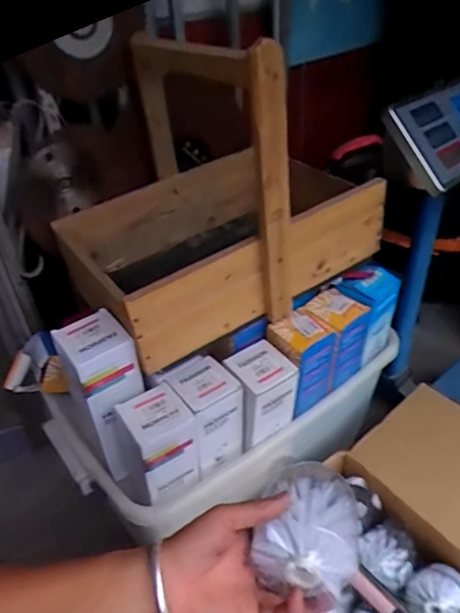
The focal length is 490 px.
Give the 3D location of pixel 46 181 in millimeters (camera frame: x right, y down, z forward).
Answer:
(-292, -199, 772)

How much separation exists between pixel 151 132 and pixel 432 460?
2.381 ft

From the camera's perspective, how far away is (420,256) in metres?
0.906

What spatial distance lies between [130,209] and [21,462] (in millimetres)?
642

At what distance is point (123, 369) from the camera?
0.634 m

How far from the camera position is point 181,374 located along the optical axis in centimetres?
68.0

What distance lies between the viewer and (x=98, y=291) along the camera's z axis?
908 mm

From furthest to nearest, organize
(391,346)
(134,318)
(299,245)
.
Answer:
(391,346) > (299,245) > (134,318)

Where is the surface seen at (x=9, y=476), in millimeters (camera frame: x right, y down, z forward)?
(-497, 383, 1094)

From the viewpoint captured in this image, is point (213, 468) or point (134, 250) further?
point (134, 250)

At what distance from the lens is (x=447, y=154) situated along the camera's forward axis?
725 millimetres

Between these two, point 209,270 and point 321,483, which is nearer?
point 321,483

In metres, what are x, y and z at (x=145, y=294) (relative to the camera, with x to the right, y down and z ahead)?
(-0.103, -0.015, 0.591)

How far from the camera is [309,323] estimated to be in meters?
0.721

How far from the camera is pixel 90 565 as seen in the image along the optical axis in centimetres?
35.4

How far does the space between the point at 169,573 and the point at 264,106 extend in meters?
0.445

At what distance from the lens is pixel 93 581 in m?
0.342

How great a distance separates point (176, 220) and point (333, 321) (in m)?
0.363

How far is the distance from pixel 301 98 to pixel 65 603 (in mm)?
1051

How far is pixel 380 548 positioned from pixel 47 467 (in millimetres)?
754

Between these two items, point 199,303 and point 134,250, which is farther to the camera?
point 134,250

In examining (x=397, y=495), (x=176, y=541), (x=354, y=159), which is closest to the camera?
(x=176, y=541)

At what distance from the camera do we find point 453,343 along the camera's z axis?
4.511 feet
